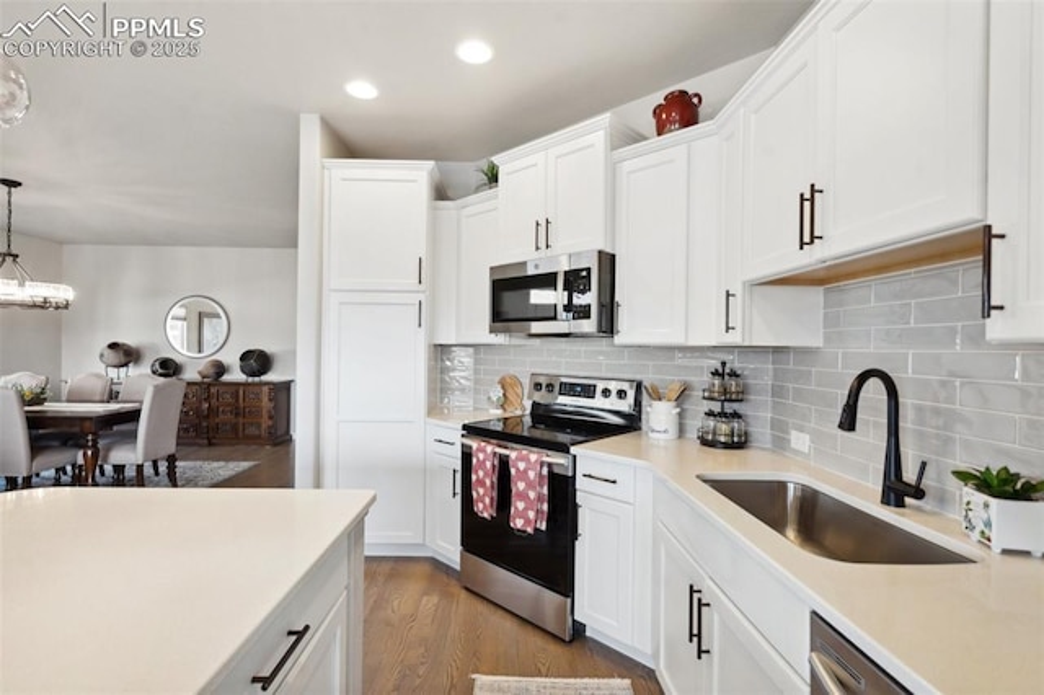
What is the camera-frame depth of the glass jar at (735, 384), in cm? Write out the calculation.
Opposite edges: (734, 369), (735, 401)
True size across the line of sight ≈ 14.4 cm
Size in pixels = √((735 − 734)² + (401 − 369)²) = 32 px
Focal length ≈ 470 px
Distance from the camera = focal length × true size / size in pixels = 470 × 14.4 / 32 = 211.5 cm
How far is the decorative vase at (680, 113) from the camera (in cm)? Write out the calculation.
Opposite edges: (652, 112), (699, 112)
True size across the line of sight ≈ 22.0 cm
Size in pixels = 699 − 652 = 47 px
Distance from the camera = focal length × true size / size in pixels = 470 × 22.0 / 47 = 220.0 cm
